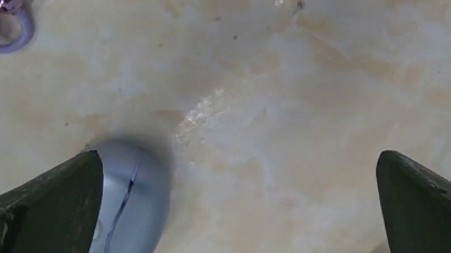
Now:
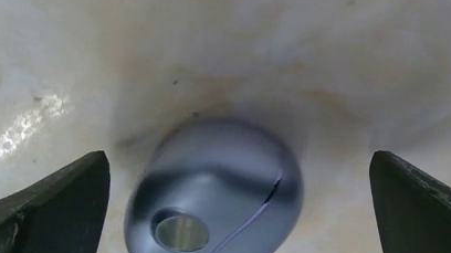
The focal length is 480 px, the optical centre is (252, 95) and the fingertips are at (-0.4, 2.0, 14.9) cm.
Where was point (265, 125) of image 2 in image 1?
[136, 142]
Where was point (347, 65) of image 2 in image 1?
[174, 87]
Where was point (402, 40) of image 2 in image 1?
[203, 62]
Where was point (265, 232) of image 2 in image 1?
[143, 223]
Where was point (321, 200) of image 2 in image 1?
[200, 196]
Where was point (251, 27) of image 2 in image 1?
[103, 75]
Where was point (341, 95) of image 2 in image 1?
[178, 109]
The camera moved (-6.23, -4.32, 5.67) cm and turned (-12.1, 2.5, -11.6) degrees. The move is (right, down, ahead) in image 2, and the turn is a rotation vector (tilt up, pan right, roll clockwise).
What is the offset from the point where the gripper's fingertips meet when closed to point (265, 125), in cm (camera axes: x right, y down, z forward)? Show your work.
Match in image 1: (136, 142)
Lens distortion: small
With the camera's turn undone = (136, 142) rotated by (12.1, -2.5, 11.6) degrees = (116, 14)
Shift in x = 116 - 265 = -149 px
Pixels from centre = 116 - 252 = -136 px
Depth = (focal length * move right - pixels from centre * move ahead) / shift = (480 * (-6.23) - (-136) * 5.67) / (-149) = (-2990.4 - (-771.12)) / (-149) = -2219.28 / (-149) = 14.9 cm
Right of the camera = (x - centre x) * depth / focal length = (265 - 252) * 14.9 / 480 = 0.4 cm
Down from the camera = (y - centre y) * depth / focal length = (125 - 95) * 14.9 / 480 = 0.9 cm
From the fingertips = (right, down, depth) - fingertips = (0.4, 0.9, 14.9) - (-0.4, 2.0, 14.9) = (0.8, -1.1, 0.0) cm
Would the fingertips close on that exact spot? maybe
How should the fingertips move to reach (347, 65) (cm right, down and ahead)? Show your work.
Match in image 1: (174, 87)
Lens distortion: small
With the camera's turn undone = (174, 87) rotated by (12.1, -2.5, 11.6) degrees = (164, -35)
Shift in x = 164 - 347 = -183 px
Pixels from centre = 164 - 252 = -88 px
Depth = (focal length * move right - pixels from centre * move ahead) / shift = (480 * (-6.23) - (-88) * 5.67) / (-183) = (-2990.4 - (-498.96)) / (-183) = -2491.44 / (-183) = 13.6 cm
Right of the camera = (x - centre x) * depth / focal length = (347 - 252) * 13.6 / 480 = 2.7 cm
Down from the camera = (y - centre y) * depth / focal length = (65 - 95) * 13.6 / 480 = -0.8 cm
From the fingertips = (right, down, depth) - fingertips = (2.7, -0.8, 13.6) - (-0.4, 2.0, 14.9) = (3.1, -2.8, -1.3) cm
Would the fingertips close on that exact spot? no
